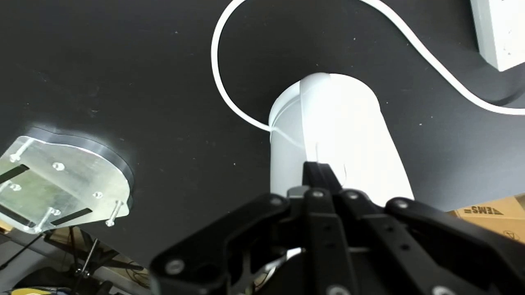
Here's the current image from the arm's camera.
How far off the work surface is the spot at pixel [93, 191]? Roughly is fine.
2 cm
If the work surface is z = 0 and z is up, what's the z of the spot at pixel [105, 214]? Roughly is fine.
2 cm
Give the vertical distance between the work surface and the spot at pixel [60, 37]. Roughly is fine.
0 cm
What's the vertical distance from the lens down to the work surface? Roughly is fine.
31 cm
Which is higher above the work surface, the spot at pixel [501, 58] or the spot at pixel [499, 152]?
the spot at pixel [501, 58]
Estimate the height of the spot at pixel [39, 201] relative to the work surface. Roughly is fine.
2 cm
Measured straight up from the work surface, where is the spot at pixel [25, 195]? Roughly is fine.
2 cm
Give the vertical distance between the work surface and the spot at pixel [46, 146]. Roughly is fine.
2 cm
